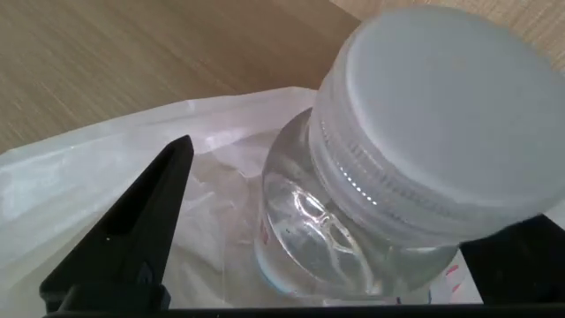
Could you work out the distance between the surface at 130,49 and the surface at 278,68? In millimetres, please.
127

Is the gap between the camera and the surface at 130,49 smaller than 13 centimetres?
No

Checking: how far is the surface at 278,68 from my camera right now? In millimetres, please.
250

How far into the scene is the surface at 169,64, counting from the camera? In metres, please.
0.240

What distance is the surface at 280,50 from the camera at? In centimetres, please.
25.9

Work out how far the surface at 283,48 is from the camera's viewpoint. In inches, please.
10.3

